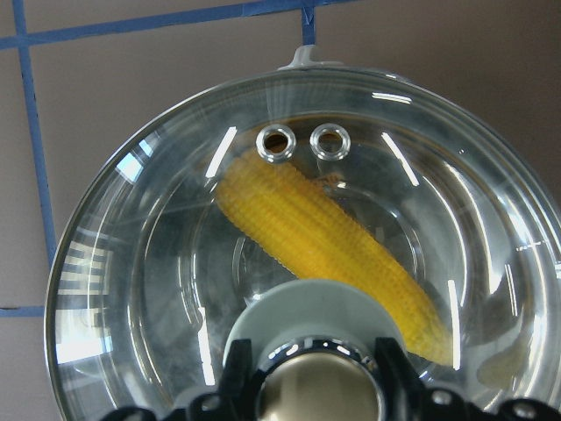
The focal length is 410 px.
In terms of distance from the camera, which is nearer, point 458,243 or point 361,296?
point 361,296

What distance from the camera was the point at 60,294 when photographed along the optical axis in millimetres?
199

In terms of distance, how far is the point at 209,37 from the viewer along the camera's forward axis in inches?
12.70

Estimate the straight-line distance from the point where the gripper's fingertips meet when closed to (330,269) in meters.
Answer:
0.08

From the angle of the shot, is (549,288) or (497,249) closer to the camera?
(549,288)

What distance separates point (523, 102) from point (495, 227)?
5.55 inches

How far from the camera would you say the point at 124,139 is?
13.53 inches

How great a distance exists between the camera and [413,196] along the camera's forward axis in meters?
0.25

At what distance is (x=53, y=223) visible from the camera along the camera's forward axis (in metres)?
0.36

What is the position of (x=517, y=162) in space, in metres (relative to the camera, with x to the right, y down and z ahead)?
(0.104, -0.021, 0.180)

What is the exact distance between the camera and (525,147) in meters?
0.30

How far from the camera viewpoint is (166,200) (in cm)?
21.8

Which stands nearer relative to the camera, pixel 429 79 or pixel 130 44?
pixel 429 79

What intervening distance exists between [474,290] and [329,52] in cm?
19.8

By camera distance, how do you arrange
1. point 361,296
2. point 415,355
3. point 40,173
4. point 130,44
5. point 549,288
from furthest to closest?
point 40,173, point 130,44, point 415,355, point 549,288, point 361,296

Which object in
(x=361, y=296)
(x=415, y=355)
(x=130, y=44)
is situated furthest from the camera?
(x=130, y=44)

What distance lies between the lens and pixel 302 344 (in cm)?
13.5

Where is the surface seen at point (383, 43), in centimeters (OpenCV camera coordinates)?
(7.6, -12.5, 30.5)

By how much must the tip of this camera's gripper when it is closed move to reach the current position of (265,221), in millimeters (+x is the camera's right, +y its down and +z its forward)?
(-22, -51, 75)

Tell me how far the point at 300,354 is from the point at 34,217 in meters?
0.33

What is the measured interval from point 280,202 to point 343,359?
115 mm

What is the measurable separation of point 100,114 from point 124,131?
0.03 meters

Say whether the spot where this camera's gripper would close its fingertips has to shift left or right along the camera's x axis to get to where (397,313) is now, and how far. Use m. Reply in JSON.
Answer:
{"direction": "right", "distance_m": 0.054}

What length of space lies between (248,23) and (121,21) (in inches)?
4.17

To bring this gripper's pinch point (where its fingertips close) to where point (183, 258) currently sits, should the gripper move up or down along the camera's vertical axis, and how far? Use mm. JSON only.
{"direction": "up", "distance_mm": 29}

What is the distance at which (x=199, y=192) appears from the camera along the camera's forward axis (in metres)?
0.23

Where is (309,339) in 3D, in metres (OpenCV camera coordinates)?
(0.009, 0.043, 0.136)
